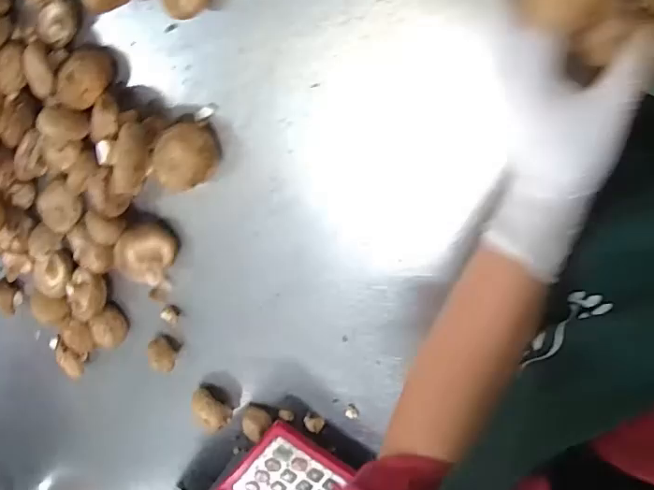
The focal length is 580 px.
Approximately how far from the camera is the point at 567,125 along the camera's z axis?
274 mm

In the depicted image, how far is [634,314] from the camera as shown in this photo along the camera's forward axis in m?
0.25

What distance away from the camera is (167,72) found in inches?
16.82

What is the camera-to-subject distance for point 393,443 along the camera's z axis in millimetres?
334

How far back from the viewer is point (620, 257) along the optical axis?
0.29 metres

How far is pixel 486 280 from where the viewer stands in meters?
0.32

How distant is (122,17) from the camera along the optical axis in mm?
425

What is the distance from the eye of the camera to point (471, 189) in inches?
15.26
